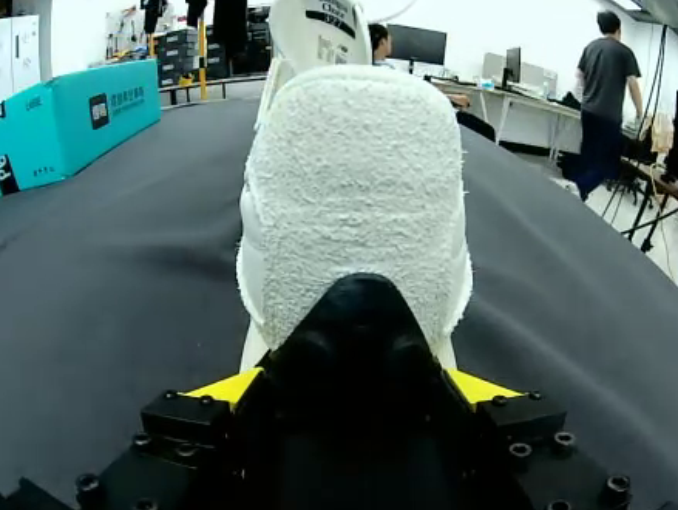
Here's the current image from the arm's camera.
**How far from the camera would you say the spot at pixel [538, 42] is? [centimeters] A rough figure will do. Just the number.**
259

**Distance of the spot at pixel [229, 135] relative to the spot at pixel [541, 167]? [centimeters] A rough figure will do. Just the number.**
351

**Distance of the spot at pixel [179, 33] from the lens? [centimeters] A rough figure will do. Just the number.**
206

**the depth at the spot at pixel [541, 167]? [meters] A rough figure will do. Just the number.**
2.96

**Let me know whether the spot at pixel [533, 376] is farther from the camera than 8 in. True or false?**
False.

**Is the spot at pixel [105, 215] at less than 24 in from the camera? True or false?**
True.

